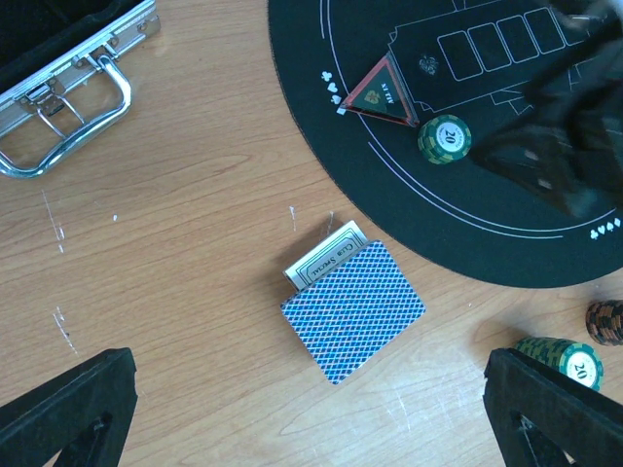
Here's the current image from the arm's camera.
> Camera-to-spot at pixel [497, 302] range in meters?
I'd estimate 0.327 m.
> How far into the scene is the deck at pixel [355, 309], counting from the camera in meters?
I'd estimate 0.260 m.
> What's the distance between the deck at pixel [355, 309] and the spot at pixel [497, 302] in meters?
Just about 0.148 m.
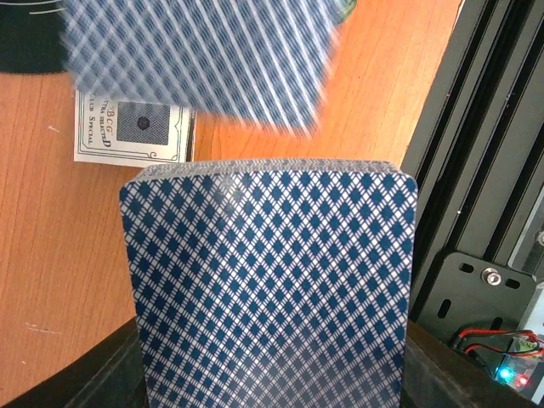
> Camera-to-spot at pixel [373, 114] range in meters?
I'd estimate 0.245 m.
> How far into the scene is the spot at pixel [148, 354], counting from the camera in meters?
I'd estimate 0.075 m.
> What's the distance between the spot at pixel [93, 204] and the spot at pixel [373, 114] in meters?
Just about 0.235 m.
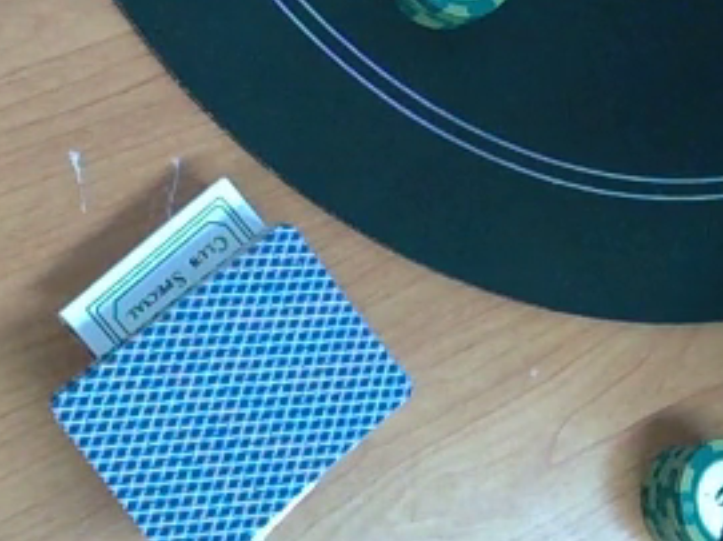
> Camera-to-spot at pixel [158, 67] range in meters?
I'd estimate 0.332 m.
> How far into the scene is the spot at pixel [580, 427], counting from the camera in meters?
I'd estimate 0.373 m.
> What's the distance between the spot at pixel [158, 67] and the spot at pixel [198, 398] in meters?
Just about 0.112 m.
